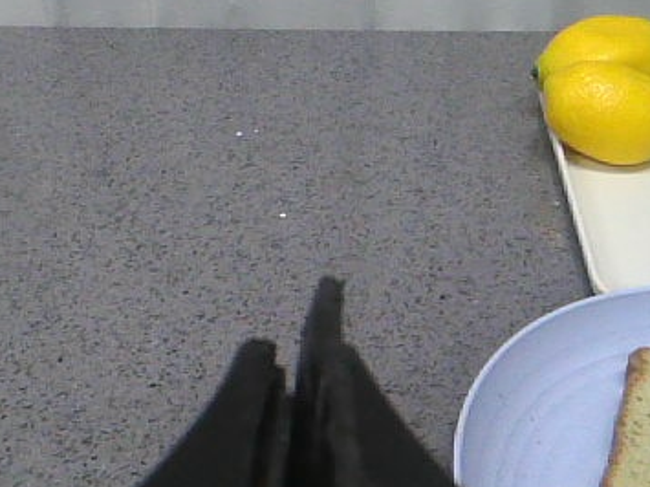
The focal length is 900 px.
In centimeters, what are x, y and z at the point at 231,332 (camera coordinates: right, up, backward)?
(-4.4, -4.2, -42.8)

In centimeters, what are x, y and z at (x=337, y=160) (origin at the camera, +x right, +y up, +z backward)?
(0.8, 5.2, -56.1)

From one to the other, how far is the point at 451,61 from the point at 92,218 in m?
0.311

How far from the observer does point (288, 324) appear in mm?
432

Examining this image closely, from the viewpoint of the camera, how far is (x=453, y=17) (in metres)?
0.730

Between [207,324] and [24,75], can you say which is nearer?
[207,324]

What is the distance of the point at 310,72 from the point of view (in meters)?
0.668

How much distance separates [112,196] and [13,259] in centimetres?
7.3

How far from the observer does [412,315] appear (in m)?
0.435

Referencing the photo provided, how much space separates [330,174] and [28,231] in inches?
7.05

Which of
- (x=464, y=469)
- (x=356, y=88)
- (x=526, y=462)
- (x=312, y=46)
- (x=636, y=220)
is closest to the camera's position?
(x=464, y=469)

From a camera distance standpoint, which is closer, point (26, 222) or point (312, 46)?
point (26, 222)

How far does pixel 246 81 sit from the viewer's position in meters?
0.658

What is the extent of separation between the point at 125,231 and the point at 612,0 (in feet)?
1.453

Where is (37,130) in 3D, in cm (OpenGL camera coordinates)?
(-19.4, 7.6, -60.1)

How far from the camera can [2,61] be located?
0.697m

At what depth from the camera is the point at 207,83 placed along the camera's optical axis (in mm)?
657

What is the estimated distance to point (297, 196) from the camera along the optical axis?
1.724ft

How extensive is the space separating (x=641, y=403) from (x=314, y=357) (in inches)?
10.68

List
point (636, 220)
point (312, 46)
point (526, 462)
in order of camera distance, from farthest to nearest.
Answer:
point (312, 46), point (636, 220), point (526, 462)

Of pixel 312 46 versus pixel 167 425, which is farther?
pixel 312 46

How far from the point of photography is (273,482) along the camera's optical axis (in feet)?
0.323

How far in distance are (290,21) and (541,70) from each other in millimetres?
245
